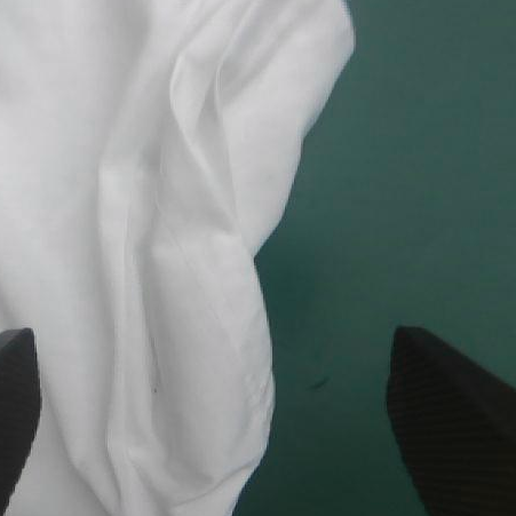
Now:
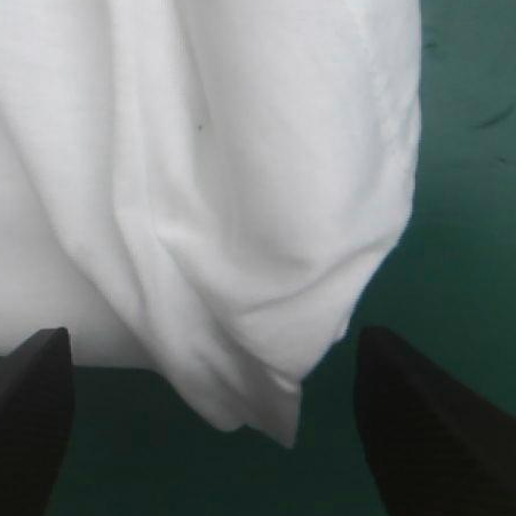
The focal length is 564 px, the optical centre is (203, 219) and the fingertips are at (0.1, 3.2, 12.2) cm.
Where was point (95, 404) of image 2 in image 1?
out of view
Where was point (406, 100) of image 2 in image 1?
[264, 383]
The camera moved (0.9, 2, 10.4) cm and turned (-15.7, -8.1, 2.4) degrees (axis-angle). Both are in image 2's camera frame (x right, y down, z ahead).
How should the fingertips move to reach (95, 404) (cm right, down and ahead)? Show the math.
In image 1: out of view, so can't triangulate
Estimated depth ≈ 17.1 cm
Right of the camera = (x − centre x) × depth ÷ focal length = (95 − 203) × 17.1 ÷ 564 = -3.3 cm
Down from the camera = (y − centre y) × depth ÷ focal length = (404 − 219) × 17.1 ÷ 564 = 5.6 cm
From the fingertips = (right, down, depth) − fingertips = (-3.3, 5.6, 17.1) − (0.1, 3.2, 12.2) = (-3.4, 2.4, 4.9) cm
Would closing now pinch that exact spot? no
